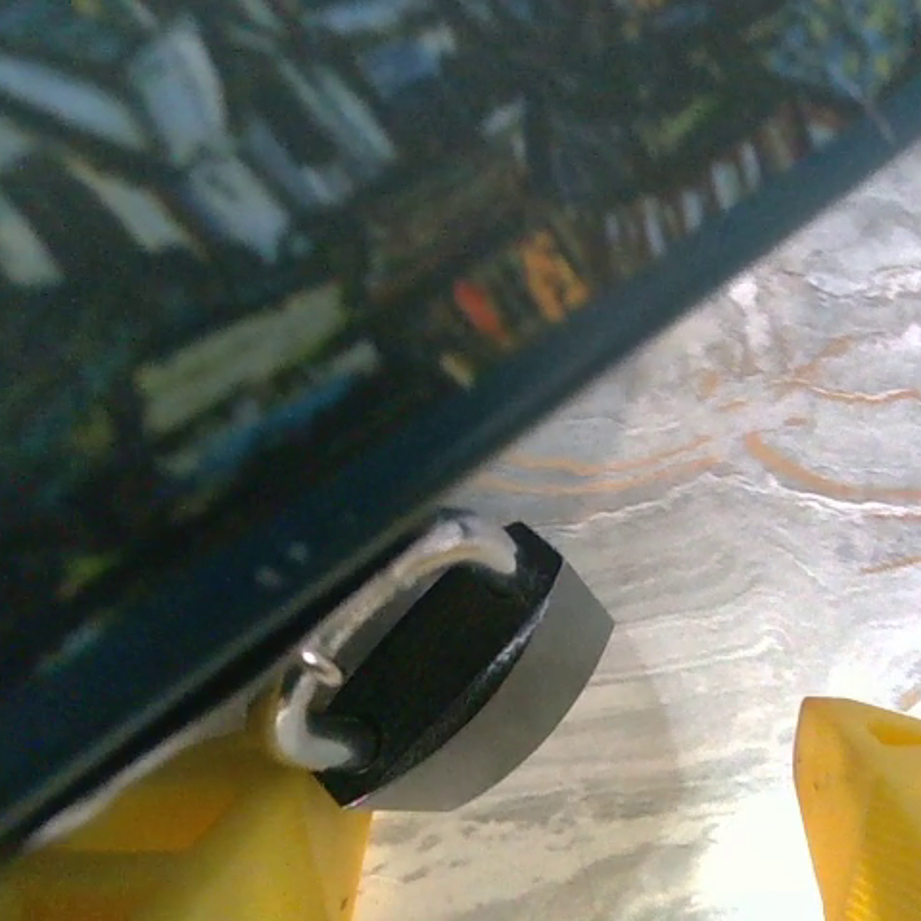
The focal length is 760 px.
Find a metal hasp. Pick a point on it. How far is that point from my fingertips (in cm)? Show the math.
Where the fingertips would meet: pixel (582, 744), depth ≈ 9.3 cm
Metal hasp: pixel (436, 680), depth ≈ 7.5 cm
Forward = object depth - fingertip depth = 7.5 - 9.3 = -1.8 cm
Right of the fingertips ≈ -1.5 cm
Down from the fingertips ≈ -1.3 cm
Straight-line distance = √(forward² + right² + down²) = √((-1.8)² + (-1.5)² + (-1.3)²) = 2.7 cm
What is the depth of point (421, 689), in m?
0.075
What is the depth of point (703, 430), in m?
0.120
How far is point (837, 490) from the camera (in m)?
0.125
